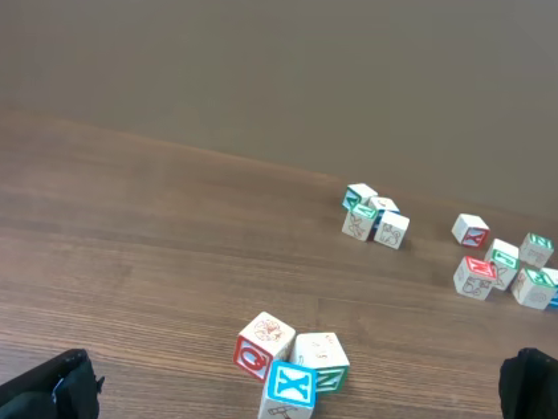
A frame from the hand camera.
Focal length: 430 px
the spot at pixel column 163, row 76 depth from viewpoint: 57.4 centimeters.
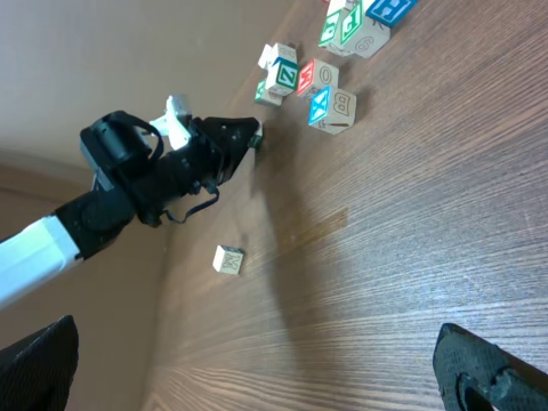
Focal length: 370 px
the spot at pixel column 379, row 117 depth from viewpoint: 30.4 centimeters.
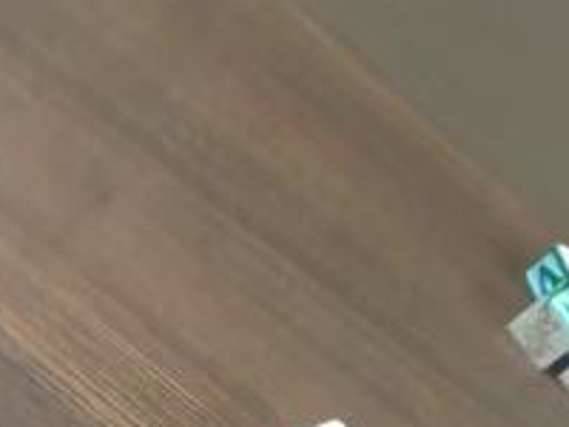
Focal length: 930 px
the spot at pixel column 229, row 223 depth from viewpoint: 40.9 centimeters.
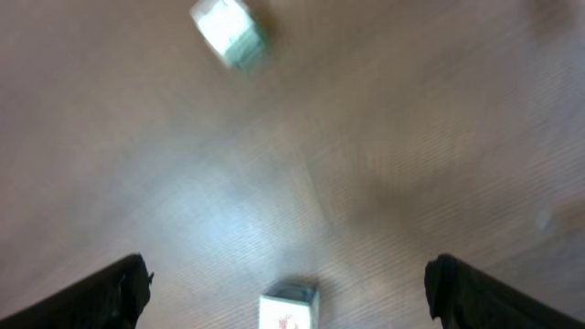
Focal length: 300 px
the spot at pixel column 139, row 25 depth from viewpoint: 24.2 centimeters.
